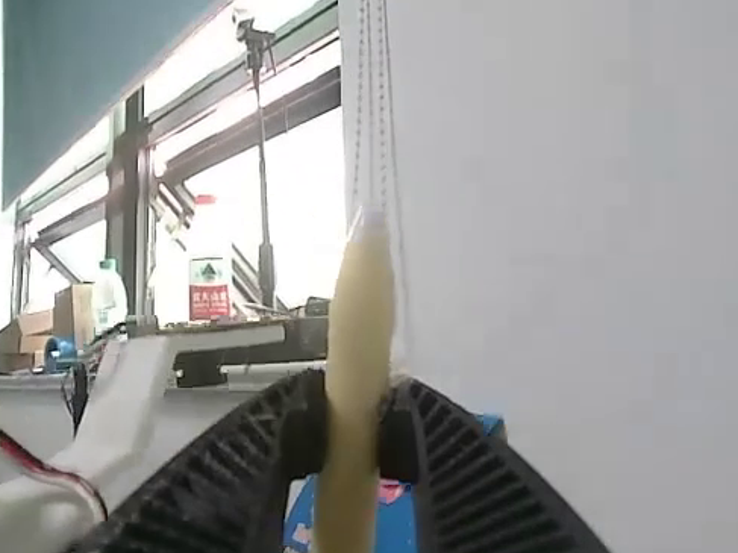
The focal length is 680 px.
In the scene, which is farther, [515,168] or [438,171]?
[438,171]

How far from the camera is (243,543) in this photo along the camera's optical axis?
8.7cm

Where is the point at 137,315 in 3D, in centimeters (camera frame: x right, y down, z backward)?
(-47.5, 8.0, -143.4)

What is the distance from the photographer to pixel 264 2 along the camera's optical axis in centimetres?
115.3

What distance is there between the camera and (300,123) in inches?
41.08

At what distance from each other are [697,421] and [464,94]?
349 millimetres

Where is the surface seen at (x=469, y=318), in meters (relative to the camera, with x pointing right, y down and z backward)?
(0.088, 0.037, -0.598)

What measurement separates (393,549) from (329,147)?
0.606 m

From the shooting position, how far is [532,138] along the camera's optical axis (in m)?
0.568

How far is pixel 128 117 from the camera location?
1.534m

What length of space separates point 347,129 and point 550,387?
37.6 cm

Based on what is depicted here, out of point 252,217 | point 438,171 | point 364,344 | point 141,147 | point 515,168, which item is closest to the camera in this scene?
point 364,344

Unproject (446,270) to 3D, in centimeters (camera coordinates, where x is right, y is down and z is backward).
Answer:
(7.1, -0.6, -62.2)

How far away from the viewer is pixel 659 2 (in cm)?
49.7

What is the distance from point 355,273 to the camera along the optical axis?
0.127 m

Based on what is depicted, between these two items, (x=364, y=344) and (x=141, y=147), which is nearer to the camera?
(x=364, y=344)

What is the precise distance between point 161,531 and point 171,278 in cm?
138.4

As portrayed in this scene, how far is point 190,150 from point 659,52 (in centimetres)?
105.6

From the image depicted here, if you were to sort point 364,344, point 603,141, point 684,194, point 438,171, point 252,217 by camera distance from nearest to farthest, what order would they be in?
point 364,344, point 684,194, point 603,141, point 438,171, point 252,217

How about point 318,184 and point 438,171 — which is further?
point 318,184

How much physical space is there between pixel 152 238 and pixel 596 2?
1.146 m

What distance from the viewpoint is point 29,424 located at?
55.49 inches

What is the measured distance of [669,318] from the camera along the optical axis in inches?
18.33
